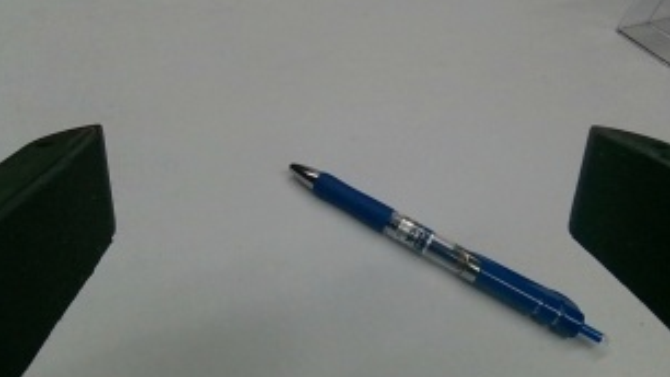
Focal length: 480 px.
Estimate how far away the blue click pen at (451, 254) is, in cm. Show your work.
True size: about 15.1 cm
Edge pixels: (290, 164), (604, 339)
Apparent size = sqrt((604 - 290)^2 + (339 - 164)^2) = 359 px
Distance from the camera = focal length * true size / apparent size = 480 * 15.1 / 359 = 20.2 cm
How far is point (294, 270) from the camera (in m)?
0.20
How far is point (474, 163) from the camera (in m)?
0.26
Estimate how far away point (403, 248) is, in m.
0.21
